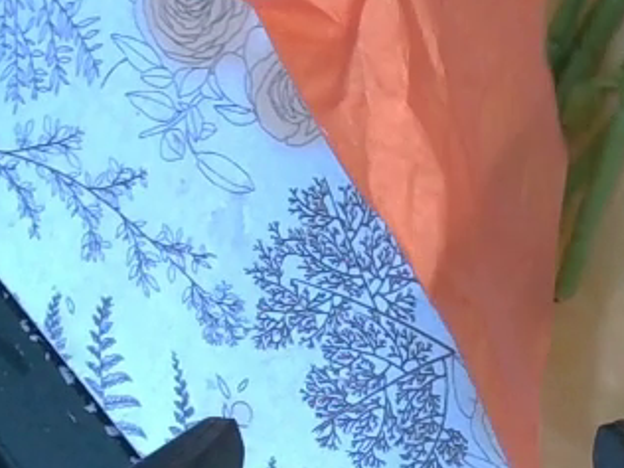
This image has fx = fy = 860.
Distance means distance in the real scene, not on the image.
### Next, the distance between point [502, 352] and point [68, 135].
about 15.1 cm

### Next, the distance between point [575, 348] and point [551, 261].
about 2.3 cm

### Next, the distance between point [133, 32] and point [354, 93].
about 8.4 cm

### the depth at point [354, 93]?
about 20.3 cm

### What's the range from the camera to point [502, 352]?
about 19.2 cm

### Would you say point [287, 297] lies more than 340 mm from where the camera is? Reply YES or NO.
NO

